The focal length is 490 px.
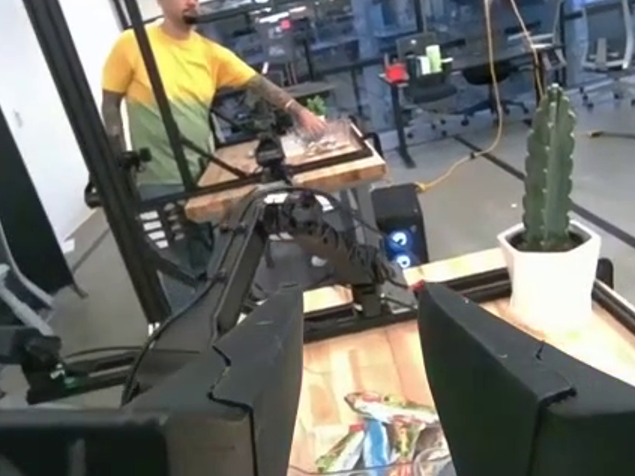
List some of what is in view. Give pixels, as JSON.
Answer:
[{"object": "person", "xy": [170, 93]}]

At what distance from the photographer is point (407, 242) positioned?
2.219m

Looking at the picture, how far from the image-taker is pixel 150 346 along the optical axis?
0.465 metres

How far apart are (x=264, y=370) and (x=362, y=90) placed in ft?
16.500

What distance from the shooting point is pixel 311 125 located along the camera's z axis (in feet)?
8.049

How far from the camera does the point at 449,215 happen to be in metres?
3.240

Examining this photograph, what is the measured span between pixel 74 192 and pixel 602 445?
444.5 centimetres

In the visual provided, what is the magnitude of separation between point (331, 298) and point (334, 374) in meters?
0.219

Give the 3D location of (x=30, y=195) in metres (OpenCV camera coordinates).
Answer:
(-1.784, -0.263, 3.047)

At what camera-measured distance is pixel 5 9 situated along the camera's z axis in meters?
3.402

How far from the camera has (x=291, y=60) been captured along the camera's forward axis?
3582 millimetres

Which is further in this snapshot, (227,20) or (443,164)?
(227,20)

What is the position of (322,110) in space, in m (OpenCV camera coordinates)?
(0.025, -0.701, 2.666)

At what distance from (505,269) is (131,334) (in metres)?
2.330

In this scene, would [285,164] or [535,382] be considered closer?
[535,382]

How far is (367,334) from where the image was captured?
872mm

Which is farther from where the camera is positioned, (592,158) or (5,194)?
(592,158)

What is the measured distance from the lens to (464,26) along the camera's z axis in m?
4.691
